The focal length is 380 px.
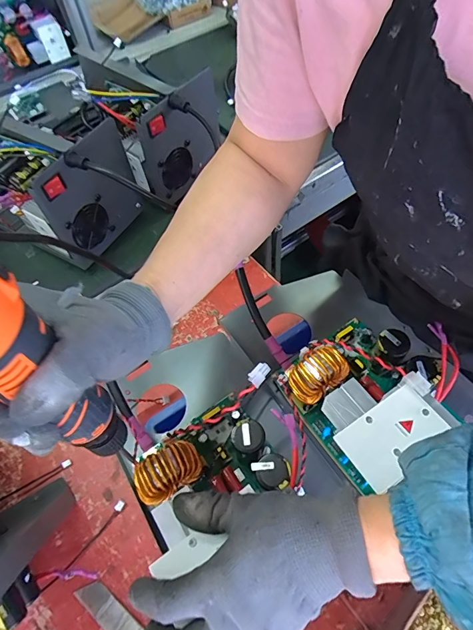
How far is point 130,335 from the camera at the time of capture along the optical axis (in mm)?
218

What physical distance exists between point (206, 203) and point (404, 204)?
0.153 meters

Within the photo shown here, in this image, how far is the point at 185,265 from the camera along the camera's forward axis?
278 mm

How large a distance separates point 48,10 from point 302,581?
1060 mm

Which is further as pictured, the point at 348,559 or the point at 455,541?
the point at 348,559

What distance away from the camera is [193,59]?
2.991ft

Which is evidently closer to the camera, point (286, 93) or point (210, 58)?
point (286, 93)

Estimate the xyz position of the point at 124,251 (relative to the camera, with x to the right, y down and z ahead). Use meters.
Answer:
(-0.185, -0.105, 0.624)

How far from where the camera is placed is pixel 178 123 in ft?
1.863

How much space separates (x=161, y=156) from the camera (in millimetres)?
576

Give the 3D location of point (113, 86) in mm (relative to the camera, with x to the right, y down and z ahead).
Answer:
(-200, -373, 618)

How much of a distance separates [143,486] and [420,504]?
21.3 centimetres

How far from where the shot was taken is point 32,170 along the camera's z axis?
1.704ft

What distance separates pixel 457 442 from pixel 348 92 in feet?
0.704

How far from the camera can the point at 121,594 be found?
39.4 centimetres

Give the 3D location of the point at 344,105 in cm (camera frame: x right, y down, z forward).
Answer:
(6.6, -12.7, 23.0)

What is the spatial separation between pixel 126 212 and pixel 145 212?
1.58 inches

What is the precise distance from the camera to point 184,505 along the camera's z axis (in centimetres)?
26.9

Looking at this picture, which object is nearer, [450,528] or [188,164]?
[450,528]

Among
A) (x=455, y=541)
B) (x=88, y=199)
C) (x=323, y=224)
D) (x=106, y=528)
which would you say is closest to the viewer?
(x=455, y=541)

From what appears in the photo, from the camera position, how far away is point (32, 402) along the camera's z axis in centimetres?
16.9

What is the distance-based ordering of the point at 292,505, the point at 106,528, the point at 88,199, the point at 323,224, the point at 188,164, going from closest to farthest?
the point at 292,505
the point at 106,528
the point at 88,199
the point at 188,164
the point at 323,224

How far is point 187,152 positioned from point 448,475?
57.5 cm
